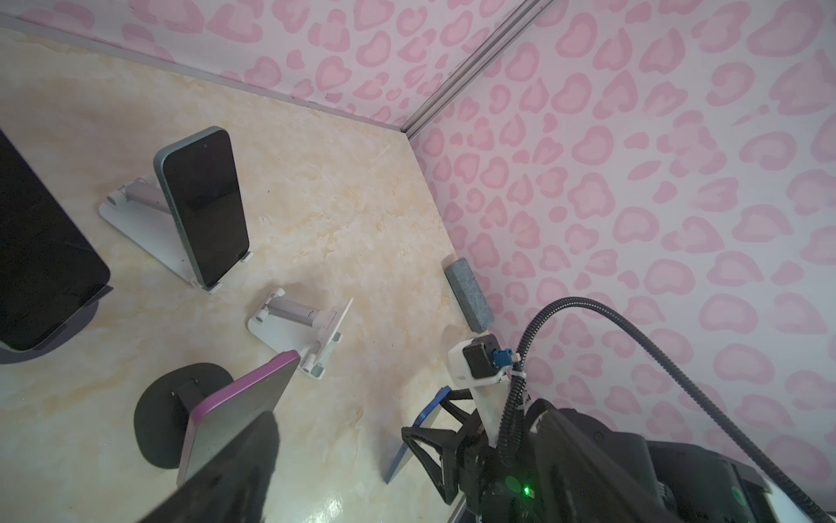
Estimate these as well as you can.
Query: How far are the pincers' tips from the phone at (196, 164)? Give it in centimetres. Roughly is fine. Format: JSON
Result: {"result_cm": 27}
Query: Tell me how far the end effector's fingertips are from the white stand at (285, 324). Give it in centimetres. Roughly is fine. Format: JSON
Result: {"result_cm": 32}
